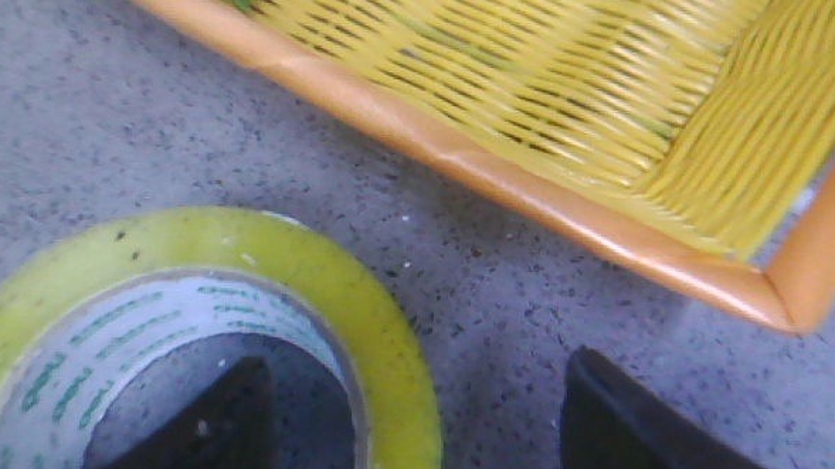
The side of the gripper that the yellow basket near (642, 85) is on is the right.
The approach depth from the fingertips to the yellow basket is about five inches.
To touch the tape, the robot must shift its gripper two inches left, zero inches up and two inches forward.
